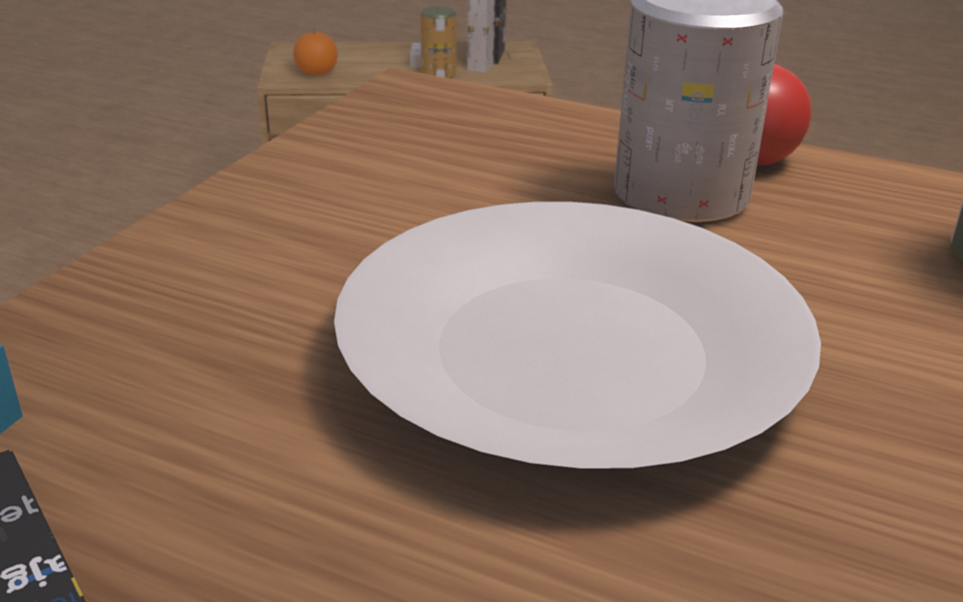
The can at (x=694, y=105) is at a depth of 505mm.
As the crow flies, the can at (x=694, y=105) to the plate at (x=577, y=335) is 139mm.
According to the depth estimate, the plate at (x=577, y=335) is 446mm from the camera.
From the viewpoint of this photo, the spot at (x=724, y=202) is 535mm away.
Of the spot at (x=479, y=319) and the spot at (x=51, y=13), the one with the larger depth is the spot at (x=51, y=13).
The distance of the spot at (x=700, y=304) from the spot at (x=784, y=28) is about 3543mm.
